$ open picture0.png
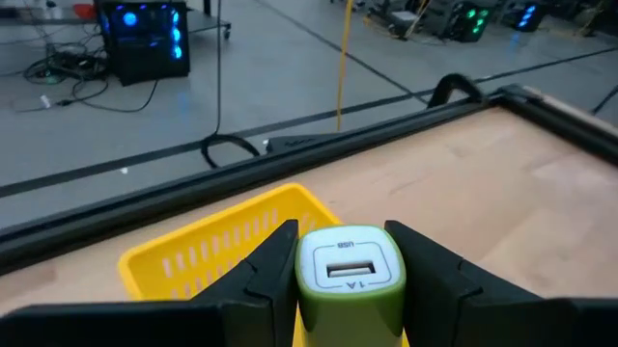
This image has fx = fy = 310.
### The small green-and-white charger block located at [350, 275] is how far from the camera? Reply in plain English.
Maybe 0.08 m.

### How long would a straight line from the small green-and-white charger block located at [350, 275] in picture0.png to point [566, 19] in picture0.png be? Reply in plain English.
Roughly 6.90 m in a straight line.

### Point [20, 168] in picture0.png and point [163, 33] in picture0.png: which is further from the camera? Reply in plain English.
That would be point [163, 33] in picture0.png.

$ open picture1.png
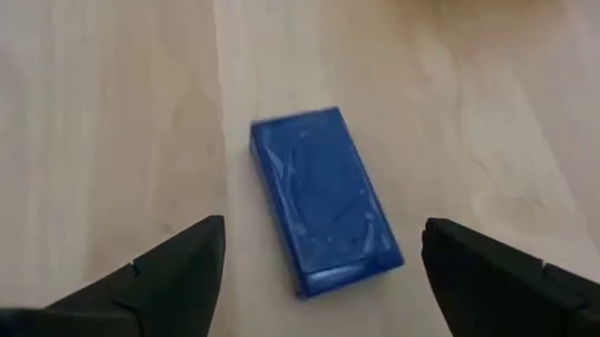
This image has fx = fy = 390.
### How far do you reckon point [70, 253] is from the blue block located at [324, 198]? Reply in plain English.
0.09 m or so.

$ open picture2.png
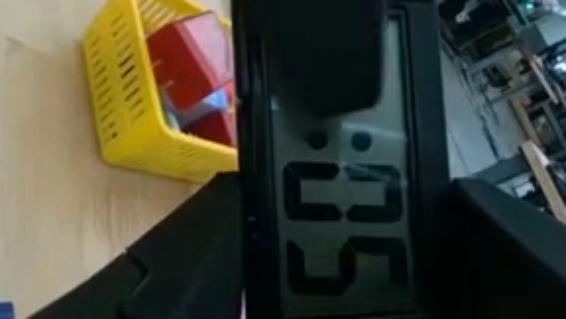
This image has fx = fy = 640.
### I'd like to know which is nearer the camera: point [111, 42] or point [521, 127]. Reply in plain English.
The closer one is point [111, 42].

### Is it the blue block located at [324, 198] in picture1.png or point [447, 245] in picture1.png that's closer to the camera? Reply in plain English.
Point [447, 245] in picture1.png is closer to the camera.

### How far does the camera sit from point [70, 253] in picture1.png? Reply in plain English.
About 0.12 m.

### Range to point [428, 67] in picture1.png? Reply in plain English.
Somewhere near 0.19 m.

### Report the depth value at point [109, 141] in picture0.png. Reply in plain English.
1.55 m or so.

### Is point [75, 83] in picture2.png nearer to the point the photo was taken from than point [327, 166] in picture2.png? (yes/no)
No

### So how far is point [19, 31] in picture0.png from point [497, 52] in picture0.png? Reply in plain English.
It comes to 4.87 m.

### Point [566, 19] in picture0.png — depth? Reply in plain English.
5.00 m.

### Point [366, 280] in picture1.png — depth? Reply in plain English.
It's 0.14 m away.

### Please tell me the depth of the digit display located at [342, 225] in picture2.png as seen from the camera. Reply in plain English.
Close to 0.10 m.

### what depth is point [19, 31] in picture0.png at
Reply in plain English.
Roughly 2.15 m.

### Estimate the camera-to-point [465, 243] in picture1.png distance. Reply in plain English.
Close to 0.08 m.

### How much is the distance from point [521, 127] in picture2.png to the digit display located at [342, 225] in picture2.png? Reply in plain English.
I'd say 5.18 m.

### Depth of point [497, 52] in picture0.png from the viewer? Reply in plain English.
Around 4.03 m.

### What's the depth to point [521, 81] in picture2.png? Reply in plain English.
That's 4.95 m.

